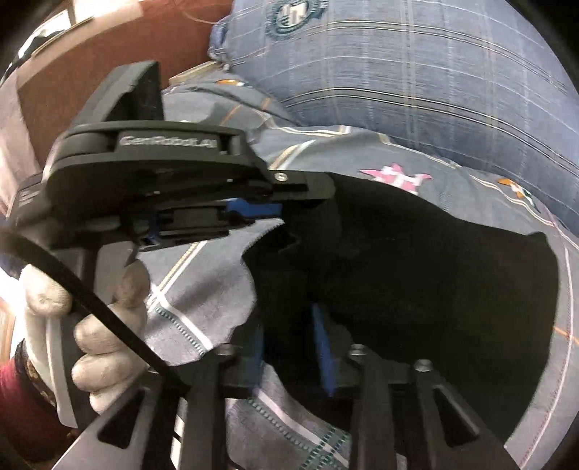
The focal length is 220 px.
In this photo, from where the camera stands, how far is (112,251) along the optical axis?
0.084m

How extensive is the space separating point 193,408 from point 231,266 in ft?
0.506

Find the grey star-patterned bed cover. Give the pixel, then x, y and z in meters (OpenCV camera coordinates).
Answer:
[203,289], at (-0.076, 0.037, 0.191)

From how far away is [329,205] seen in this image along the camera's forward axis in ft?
0.451

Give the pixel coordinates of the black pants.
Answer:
[434,271]

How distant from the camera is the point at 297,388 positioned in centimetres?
12.3

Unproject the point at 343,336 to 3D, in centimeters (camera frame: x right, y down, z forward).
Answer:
(2.5, 3.8, 9.0)

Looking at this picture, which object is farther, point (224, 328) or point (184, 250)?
point (184, 250)

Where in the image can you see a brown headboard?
[91,54]

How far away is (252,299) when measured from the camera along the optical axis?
0.175 m

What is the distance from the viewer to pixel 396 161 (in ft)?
0.927

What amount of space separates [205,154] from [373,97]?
396 millimetres

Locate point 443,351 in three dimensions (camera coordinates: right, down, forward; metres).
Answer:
(0.106, 0.069, 0.112)

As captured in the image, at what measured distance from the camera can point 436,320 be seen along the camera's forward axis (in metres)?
0.125

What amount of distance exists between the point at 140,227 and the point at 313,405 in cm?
14.7

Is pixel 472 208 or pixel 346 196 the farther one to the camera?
pixel 472 208

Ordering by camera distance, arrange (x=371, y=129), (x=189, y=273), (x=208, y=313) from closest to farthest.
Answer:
1. (x=208, y=313)
2. (x=189, y=273)
3. (x=371, y=129)

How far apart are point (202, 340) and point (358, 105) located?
44.5 cm

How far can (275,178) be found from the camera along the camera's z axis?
11.5 cm

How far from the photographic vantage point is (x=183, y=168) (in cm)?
7.3
